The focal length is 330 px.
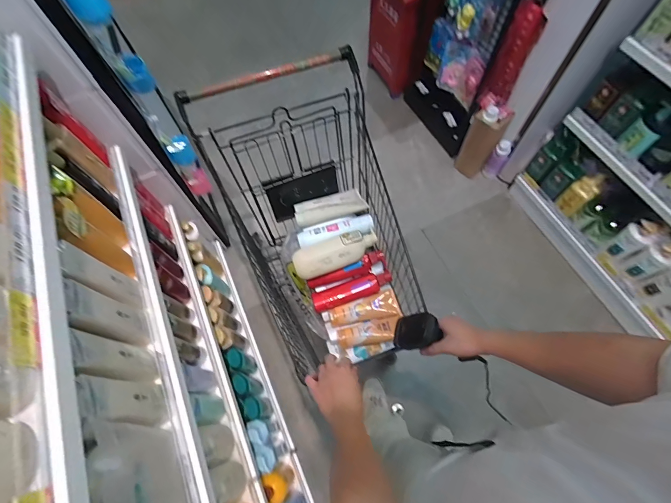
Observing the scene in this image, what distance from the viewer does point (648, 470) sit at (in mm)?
203

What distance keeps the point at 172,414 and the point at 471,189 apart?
5.387ft

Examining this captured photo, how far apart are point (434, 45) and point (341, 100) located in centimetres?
115.2

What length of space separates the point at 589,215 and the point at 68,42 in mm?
1730

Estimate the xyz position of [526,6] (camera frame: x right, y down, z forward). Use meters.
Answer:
(0.613, -0.788, 1.067)

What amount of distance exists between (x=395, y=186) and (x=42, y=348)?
154.9cm

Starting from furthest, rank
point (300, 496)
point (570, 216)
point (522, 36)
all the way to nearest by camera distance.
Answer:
point (570, 216)
point (522, 36)
point (300, 496)

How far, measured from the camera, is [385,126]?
1981 mm

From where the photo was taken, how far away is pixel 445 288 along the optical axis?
160.6 centimetres

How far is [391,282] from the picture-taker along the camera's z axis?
0.97m

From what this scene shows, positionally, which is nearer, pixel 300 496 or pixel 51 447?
pixel 51 447

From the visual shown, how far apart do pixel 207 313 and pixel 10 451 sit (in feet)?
2.53

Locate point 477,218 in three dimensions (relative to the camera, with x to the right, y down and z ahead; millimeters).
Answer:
(724, -171, 1697)

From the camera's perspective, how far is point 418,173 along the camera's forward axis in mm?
1754

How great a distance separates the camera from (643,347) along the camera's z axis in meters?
0.39

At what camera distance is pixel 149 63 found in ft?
6.95

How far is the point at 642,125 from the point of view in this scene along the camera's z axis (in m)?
1.07

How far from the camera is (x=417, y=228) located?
5.493 ft

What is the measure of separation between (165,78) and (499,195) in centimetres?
217.3

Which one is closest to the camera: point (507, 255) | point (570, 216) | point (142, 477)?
point (142, 477)

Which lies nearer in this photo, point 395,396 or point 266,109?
point 395,396

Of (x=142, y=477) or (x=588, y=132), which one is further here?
(x=588, y=132)

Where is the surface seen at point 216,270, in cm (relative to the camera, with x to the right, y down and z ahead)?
(-47.2, 7.5, 131.6)
